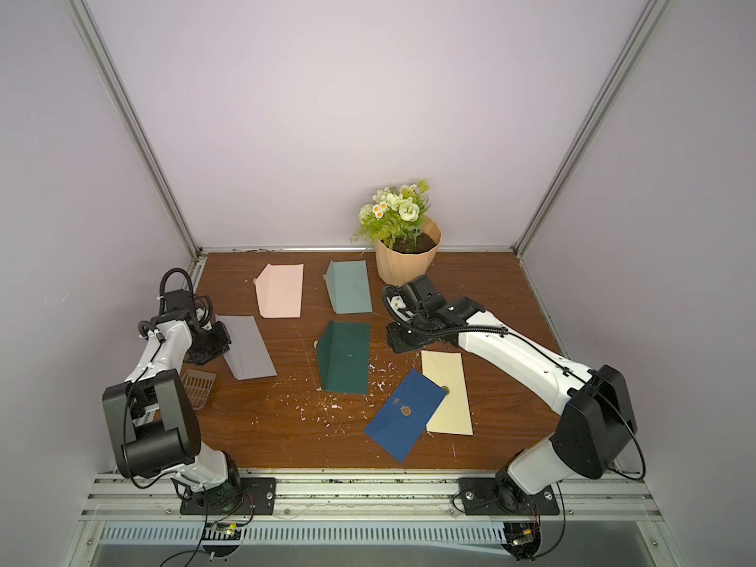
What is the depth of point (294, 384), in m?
0.924
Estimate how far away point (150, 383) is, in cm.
47.7
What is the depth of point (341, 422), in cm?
85.2
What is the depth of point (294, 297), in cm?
110.4
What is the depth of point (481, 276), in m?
1.168
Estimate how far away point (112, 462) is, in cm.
84.8
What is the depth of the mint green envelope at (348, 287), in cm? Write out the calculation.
Edges: (328, 287), (369, 287)
Actual size ≈ 13.8 cm
Size in pixels = 369 − 328 = 41 px
Focal length ≈ 340 px
Distance = focal length × actual size ÷ size in pixels = 340 × 13.8 ÷ 41 = 114.4 cm
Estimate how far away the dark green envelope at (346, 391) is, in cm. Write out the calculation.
Edges: (322, 388), (369, 394)
Actual size ≈ 12.7 cm
Size in pixels = √((369 − 322)² + (394 − 388)²) = 47 px
Distance = focal length × actual size ÷ size in pixels = 340 × 12.7 ÷ 47 = 91.9 cm
